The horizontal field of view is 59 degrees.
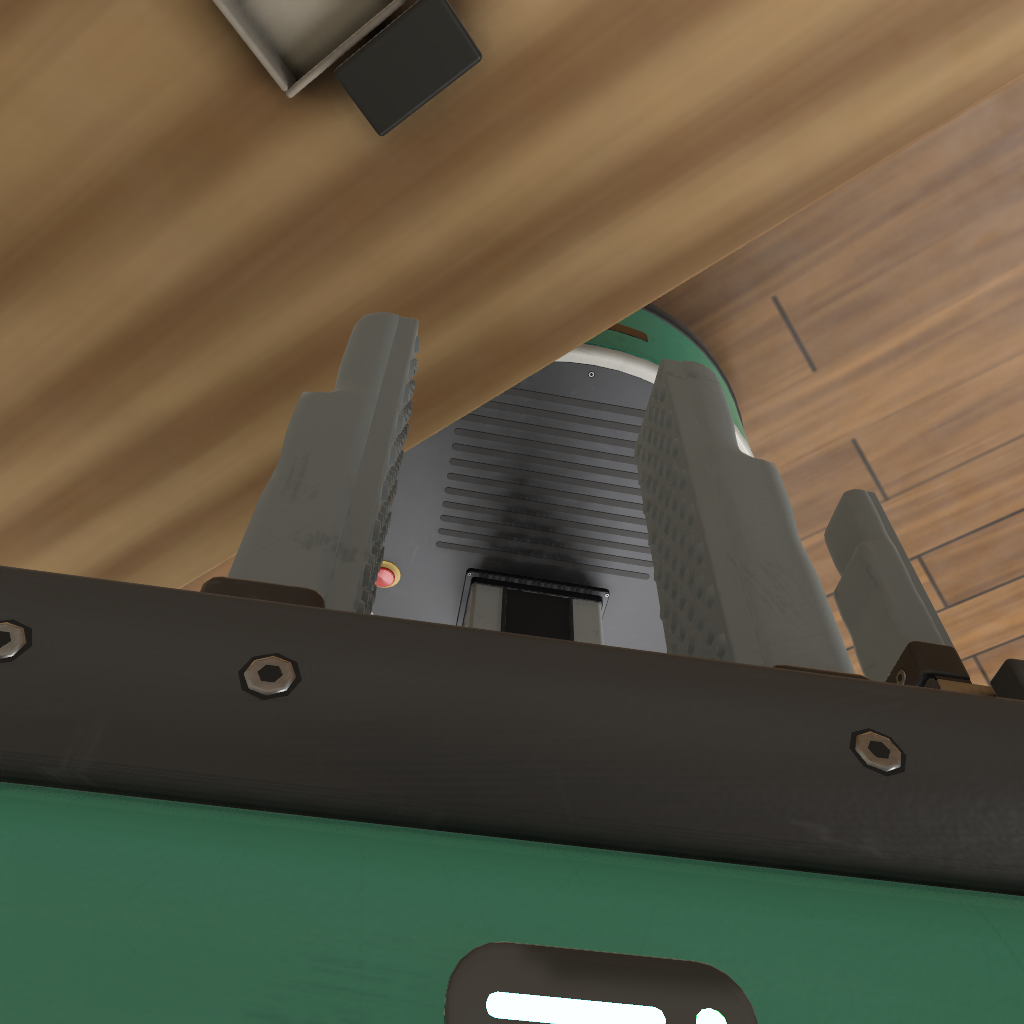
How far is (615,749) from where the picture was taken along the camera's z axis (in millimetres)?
72

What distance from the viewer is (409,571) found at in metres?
1.231

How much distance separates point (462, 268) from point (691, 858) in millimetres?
384

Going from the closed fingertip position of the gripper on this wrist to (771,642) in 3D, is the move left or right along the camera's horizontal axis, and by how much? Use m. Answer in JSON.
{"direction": "right", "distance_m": 0.026}

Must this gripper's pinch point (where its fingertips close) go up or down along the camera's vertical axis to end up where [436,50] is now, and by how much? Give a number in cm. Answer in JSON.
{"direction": "up", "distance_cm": 15.5}

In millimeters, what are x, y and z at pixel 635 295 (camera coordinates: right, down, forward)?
(58, -102, 430)

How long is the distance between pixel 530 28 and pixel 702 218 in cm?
10.8

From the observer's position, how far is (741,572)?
11.3 cm

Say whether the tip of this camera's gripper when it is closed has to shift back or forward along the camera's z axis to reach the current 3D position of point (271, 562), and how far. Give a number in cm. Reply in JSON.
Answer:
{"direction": "back", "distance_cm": 6.3}

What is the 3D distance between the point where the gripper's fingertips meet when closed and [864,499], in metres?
0.159

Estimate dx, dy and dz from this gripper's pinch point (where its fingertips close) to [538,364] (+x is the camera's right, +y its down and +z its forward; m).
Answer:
(0.010, -0.051, 0.289)

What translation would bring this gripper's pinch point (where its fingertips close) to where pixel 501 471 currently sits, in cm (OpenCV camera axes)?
(-1.7, -2.8, 96.8)

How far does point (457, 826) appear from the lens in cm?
6.6

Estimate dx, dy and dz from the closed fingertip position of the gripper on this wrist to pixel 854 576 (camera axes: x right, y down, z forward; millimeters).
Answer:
(95, 41, 98)

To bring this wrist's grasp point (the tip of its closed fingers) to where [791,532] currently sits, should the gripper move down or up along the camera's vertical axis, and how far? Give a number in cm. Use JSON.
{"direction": "down", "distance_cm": 2.5}

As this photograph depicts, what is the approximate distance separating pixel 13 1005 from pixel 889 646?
0.224m

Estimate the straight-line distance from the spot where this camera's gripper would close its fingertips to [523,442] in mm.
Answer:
944

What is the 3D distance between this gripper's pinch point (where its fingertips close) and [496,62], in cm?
26.4

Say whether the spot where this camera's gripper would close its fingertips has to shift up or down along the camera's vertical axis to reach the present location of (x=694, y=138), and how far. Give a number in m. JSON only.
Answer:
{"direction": "up", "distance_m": 0.136}

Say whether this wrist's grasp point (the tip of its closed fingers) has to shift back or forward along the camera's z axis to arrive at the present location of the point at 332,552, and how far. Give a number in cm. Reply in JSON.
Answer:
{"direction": "back", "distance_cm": 6.0}
